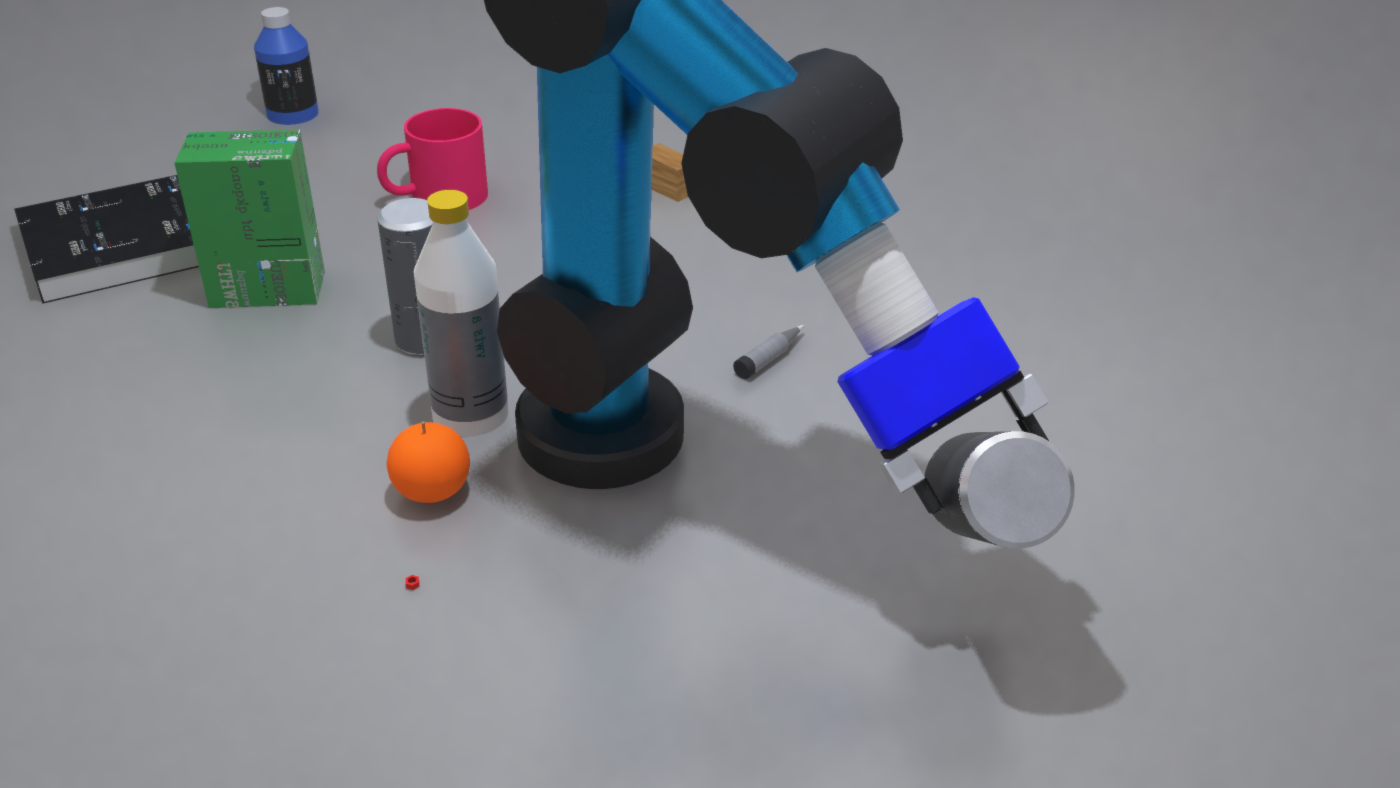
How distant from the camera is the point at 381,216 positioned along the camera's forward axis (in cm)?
116.5

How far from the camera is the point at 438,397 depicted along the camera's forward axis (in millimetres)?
1127

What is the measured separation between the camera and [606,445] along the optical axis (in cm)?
107.9

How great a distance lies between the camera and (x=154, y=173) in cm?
150.2

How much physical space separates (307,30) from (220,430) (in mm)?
860

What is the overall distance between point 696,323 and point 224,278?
1.429 feet

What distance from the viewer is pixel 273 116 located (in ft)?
5.247

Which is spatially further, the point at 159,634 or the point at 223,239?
the point at 223,239

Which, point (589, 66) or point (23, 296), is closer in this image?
point (589, 66)

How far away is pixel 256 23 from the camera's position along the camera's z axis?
1843mm

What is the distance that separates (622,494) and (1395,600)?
0.575 meters

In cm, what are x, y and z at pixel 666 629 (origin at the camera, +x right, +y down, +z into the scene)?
(-2.3, 16.5, 97.1)

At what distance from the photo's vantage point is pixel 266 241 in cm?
125.4

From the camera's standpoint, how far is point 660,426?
3.607 feet

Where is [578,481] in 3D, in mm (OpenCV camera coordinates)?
(-95, 68, 1083)

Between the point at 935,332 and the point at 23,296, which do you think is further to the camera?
the point at 23,296

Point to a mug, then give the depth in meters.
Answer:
(441, 157), 1.401 meters

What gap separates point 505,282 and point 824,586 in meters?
0.495

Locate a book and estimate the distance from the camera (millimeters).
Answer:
(107, 238), 1340 millimeters
